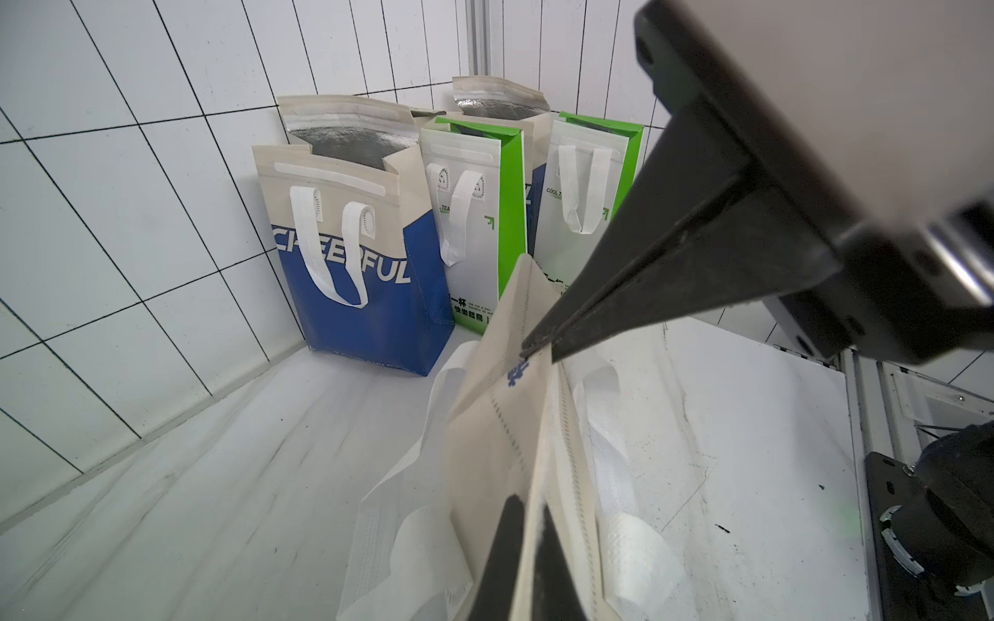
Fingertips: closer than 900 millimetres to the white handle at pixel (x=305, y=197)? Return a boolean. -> True
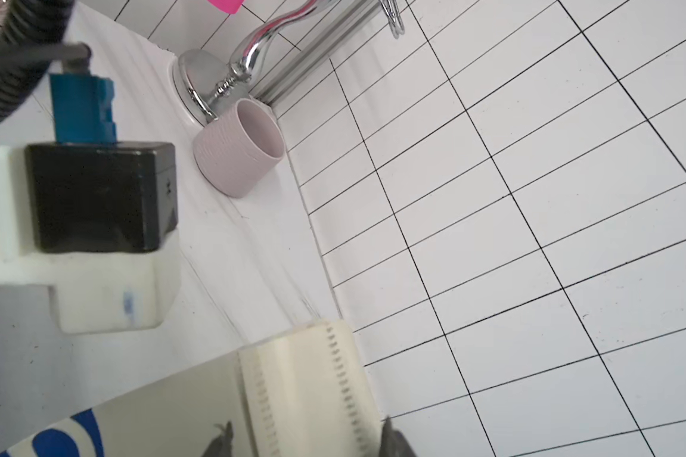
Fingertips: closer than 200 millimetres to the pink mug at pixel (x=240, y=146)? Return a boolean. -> False
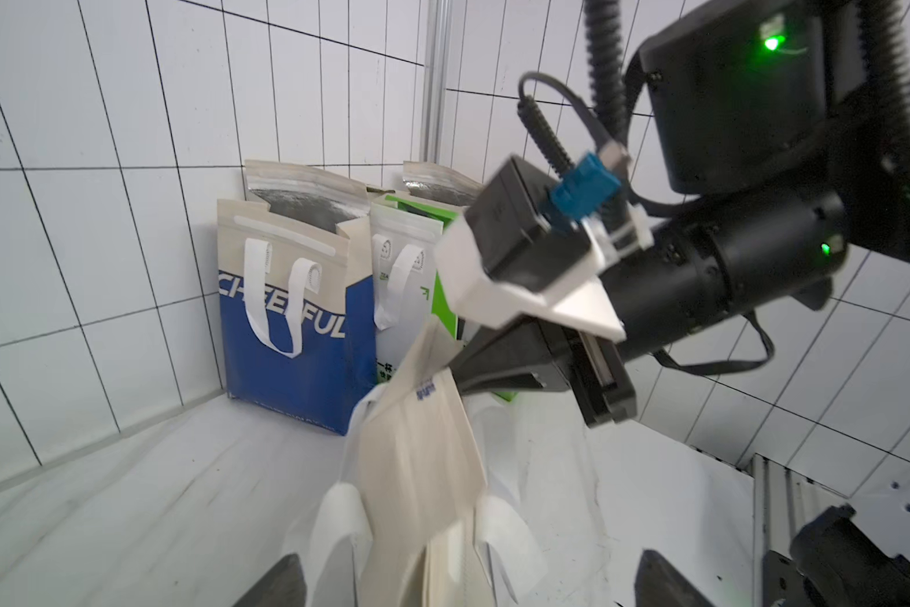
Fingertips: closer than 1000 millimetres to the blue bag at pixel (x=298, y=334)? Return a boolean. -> True
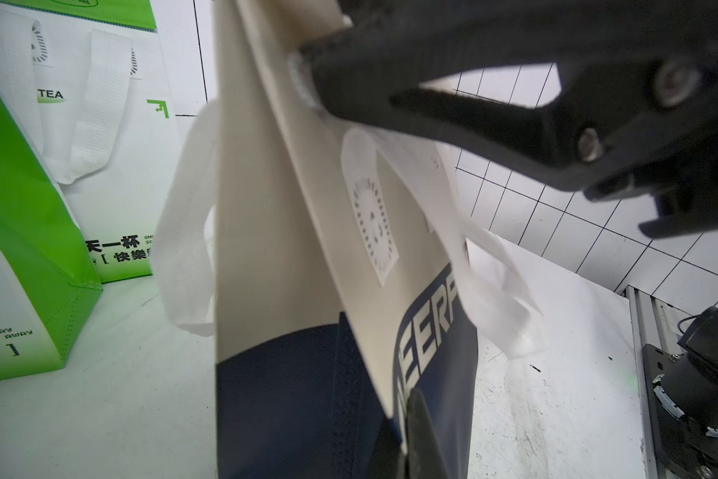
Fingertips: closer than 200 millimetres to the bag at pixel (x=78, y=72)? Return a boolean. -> False
